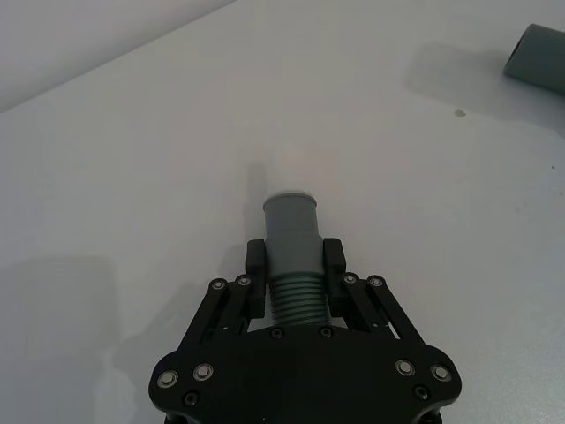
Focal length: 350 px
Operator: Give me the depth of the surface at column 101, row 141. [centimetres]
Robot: 19.3 centimeters.
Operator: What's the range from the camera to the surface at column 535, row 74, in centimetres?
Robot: 20.9 centimeters.
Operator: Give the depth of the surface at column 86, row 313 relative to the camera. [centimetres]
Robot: 15.3 centimeters.
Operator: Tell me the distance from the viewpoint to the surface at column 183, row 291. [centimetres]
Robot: 15.8 centimeters.
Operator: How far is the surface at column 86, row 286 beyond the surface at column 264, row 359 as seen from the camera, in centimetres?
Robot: 5.6 centimeters.
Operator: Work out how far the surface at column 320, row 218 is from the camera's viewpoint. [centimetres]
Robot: 17.4 centimeters.
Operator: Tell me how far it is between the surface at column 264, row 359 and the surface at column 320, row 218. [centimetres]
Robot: 8.6 centimeters.
